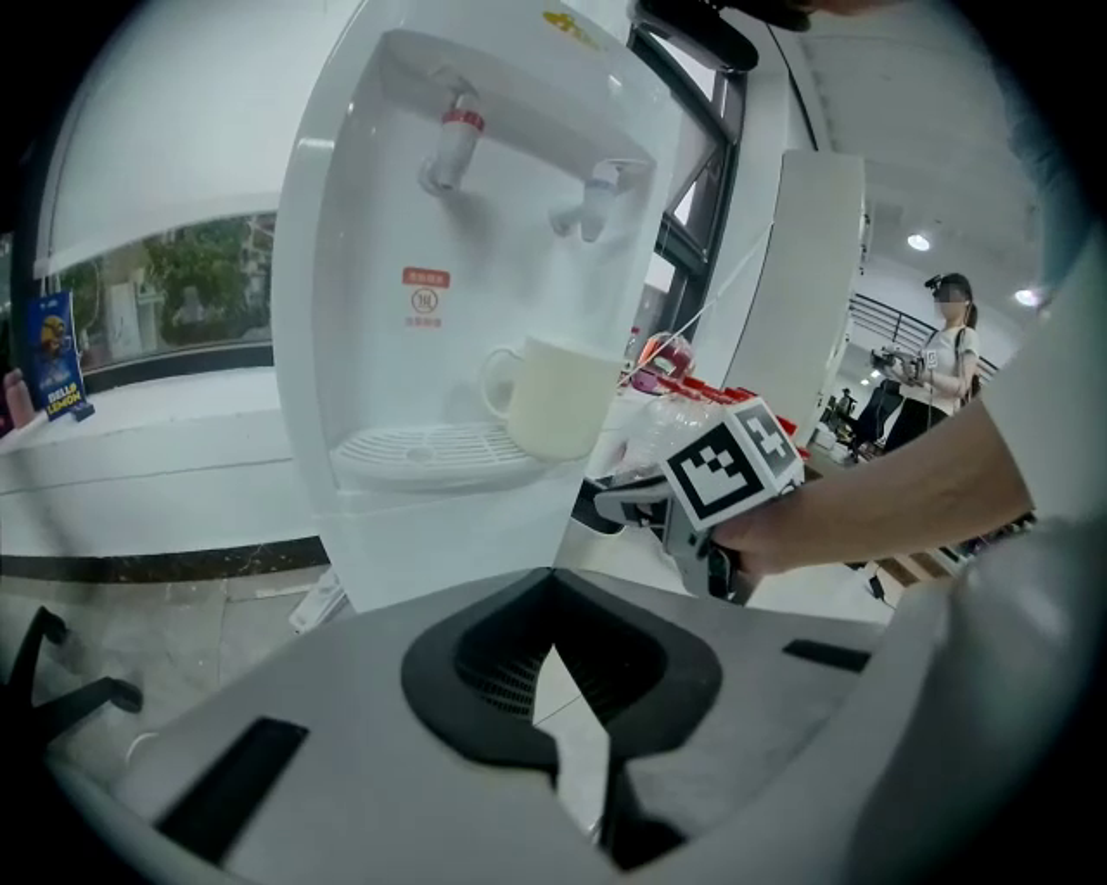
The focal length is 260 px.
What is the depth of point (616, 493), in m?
0.258
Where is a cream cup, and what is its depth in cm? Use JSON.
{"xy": [557, 396], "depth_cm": 18.8}
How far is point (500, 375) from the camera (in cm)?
21.5
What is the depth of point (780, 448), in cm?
15.3
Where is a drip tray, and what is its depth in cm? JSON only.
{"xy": [422, 453], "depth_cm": 18.7}
